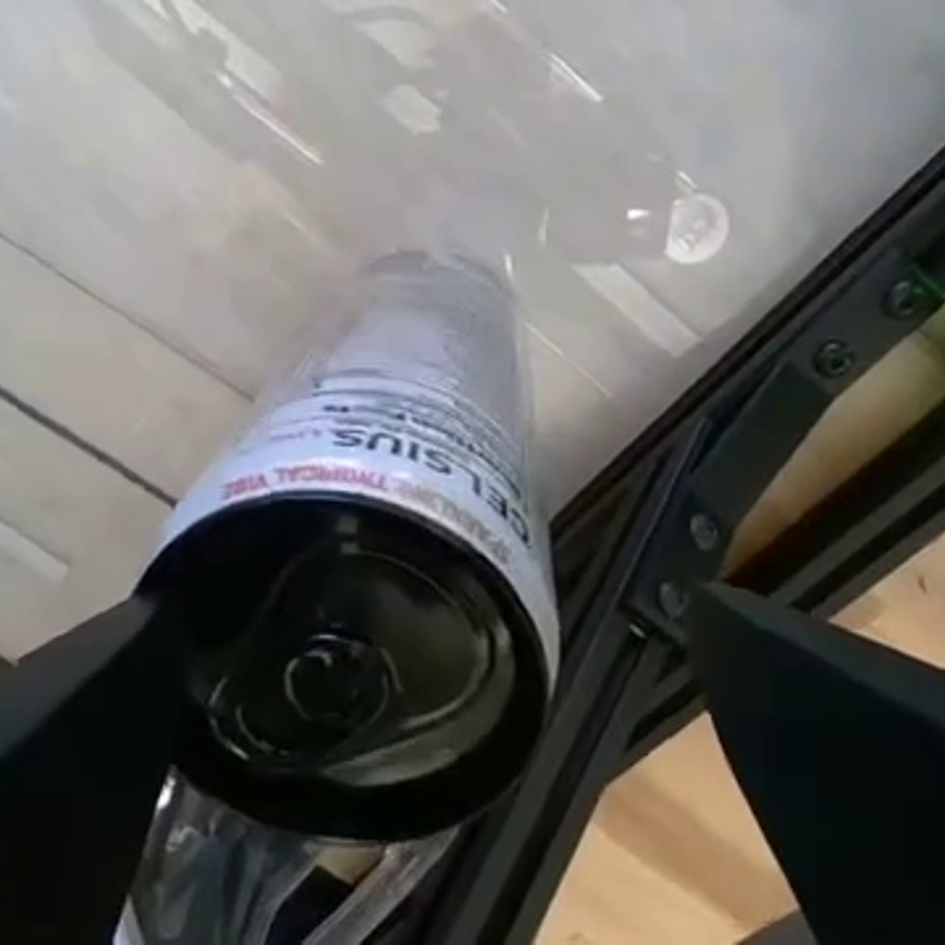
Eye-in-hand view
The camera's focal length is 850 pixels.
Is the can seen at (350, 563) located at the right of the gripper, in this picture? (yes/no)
No
